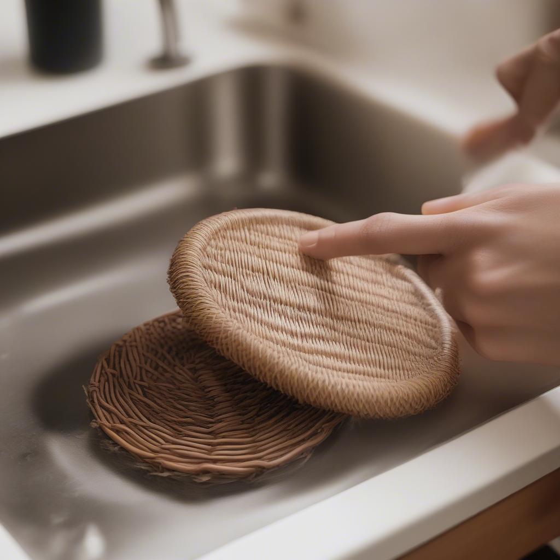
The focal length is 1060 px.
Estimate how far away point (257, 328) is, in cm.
47.7
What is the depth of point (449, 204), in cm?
53.9
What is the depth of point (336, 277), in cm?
53.0
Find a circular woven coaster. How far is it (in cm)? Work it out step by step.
Location: (313, 316)
Opposite edges: (175, 251), (455, 383)
Span in pixels = sqrt((455 - 175)^2 + (383 - 251)^2) = 310 px
Actual span ≈ 14.5 cm
Distance from the camera = focal length * actual span / span in pixels = 1060 * 14.5 / 310 = 49.6 cm
